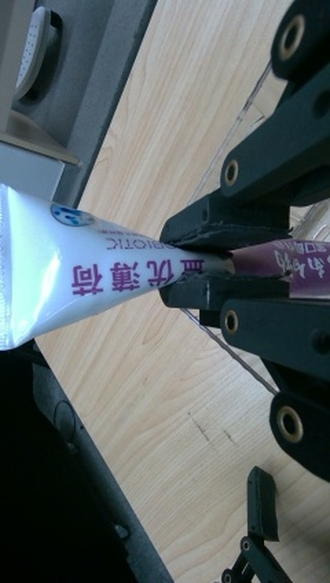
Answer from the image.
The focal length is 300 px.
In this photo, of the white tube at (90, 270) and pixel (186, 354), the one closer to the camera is the white tube at (90, 270).
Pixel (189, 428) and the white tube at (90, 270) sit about 24 cm from each other.
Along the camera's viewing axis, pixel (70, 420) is 151 cm out.
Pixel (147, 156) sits 29 cm from the camera.
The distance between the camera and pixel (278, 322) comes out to 6 cm.
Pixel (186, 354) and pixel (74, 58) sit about 158 cm from each other.
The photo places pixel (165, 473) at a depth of 29 cm.
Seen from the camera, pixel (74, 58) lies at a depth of 133 cm.
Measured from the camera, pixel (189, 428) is 27 cm away.
